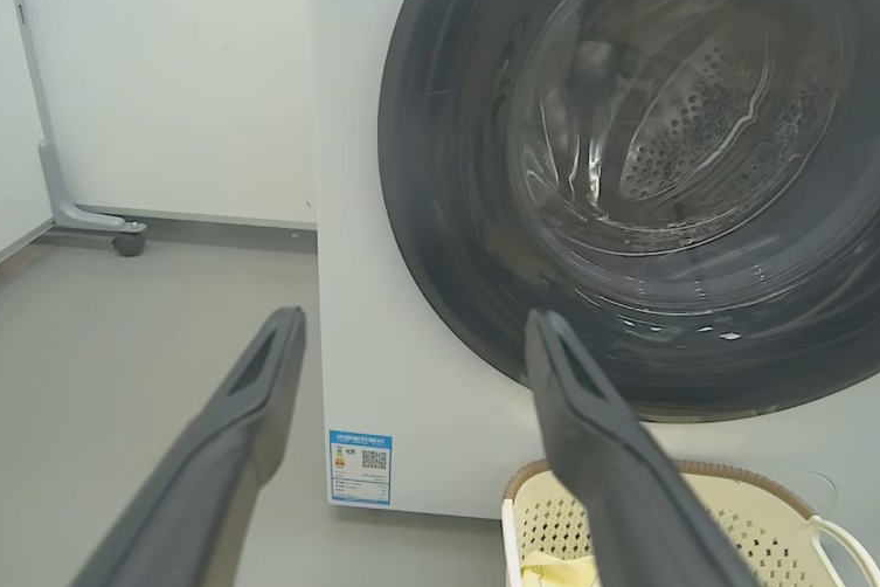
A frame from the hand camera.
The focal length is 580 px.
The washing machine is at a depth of 43.6 cm.
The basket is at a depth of 52.4 cm.
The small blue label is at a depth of 58.1 cm.
